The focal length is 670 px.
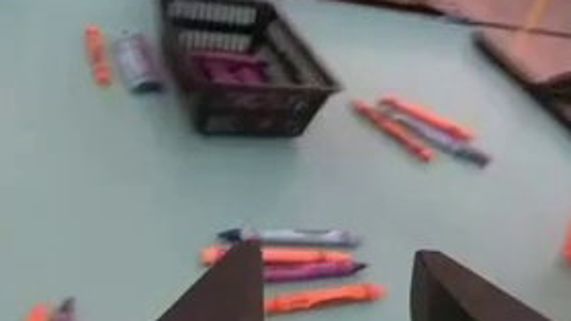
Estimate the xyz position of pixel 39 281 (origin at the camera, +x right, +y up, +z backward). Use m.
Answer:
(-0.120, -0.059, -0.325)

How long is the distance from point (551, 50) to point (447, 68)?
318.4cm

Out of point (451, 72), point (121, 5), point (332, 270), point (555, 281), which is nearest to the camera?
point (332, 270)

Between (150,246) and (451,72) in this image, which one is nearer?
(150,246)

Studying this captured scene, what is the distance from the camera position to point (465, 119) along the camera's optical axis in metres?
0.618

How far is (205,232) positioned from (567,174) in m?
0.360

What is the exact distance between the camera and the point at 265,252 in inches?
15.04

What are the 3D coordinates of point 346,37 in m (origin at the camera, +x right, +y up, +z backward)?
(0.065, 0.128, -0.699)

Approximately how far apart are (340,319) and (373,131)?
22.0cm

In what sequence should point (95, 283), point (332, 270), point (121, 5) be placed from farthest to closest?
point (121, 5)
point (332, 270)
point (95, 283)

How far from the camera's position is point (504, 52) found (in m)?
0.769

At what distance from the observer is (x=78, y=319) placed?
12.27 inches

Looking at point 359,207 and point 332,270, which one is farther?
point 359,207

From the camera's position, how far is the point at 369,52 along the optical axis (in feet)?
2.246

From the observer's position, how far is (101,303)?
0.324 metres

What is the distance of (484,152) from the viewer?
1.900 ft

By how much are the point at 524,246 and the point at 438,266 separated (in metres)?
0.411

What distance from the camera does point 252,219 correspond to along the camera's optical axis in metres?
0.410

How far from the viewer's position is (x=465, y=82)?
69.3 cm

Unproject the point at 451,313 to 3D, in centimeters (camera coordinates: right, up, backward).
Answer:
(2.2, -2.0, -8.6)

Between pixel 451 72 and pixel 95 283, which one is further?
pixel 451 72

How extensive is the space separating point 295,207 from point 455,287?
1.136 ft

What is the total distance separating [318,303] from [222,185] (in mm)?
109
